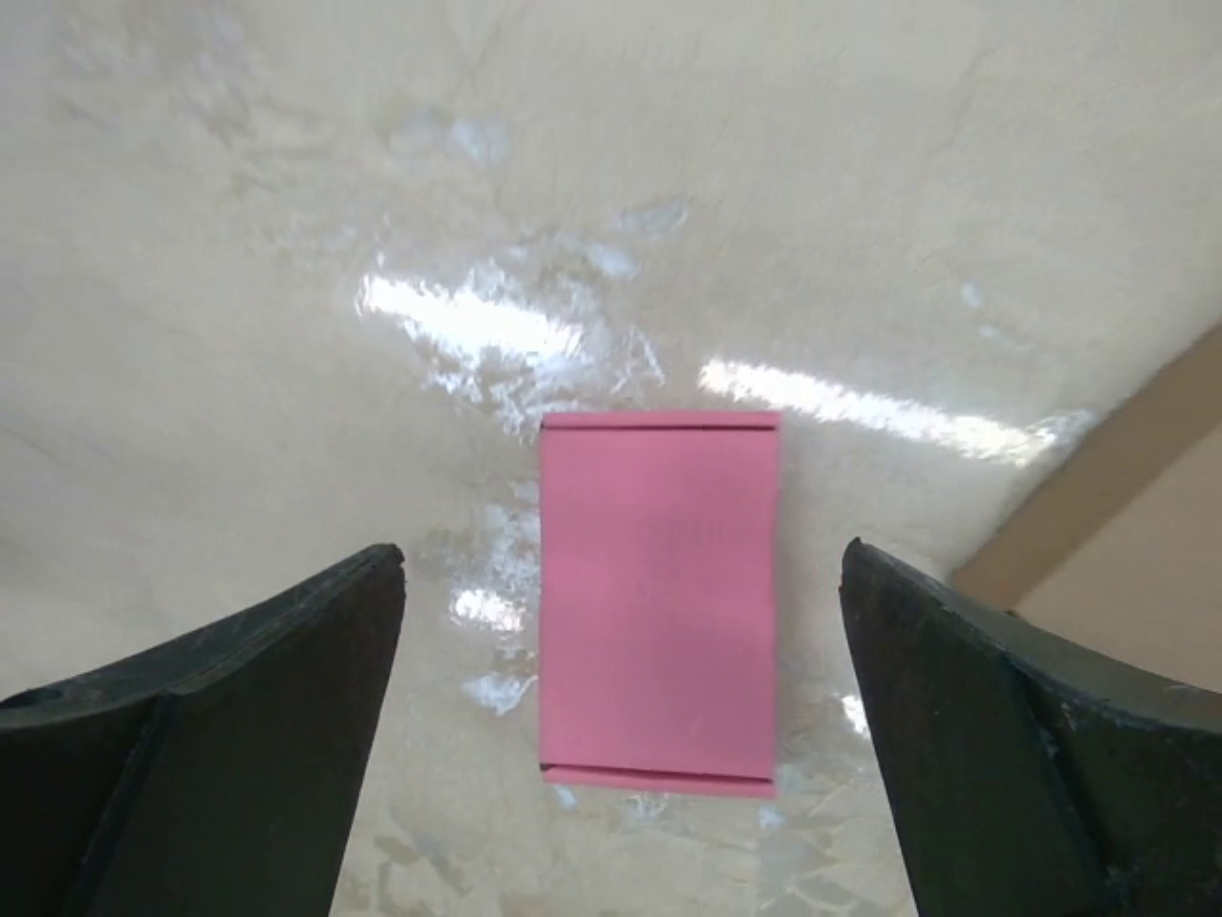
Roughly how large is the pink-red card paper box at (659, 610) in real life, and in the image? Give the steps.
Physical size ≈ 12.7 cm
Opposite edges: (659, 413), (659, 789)
Size in pixels = 789 - 413 = 376 px
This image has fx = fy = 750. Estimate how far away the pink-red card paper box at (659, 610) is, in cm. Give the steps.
Depth = focal length · physical size / size in pixels = 750 · 12.7 / 376 = 25.3 cm
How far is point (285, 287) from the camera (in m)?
0.30
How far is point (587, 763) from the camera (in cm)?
25.8
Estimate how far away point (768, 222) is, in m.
0.27
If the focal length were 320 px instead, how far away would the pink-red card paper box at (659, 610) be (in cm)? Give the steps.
Depth = focal length · physical size / size in pixels = 320 · 12.7 / 376 = 10.8 cm
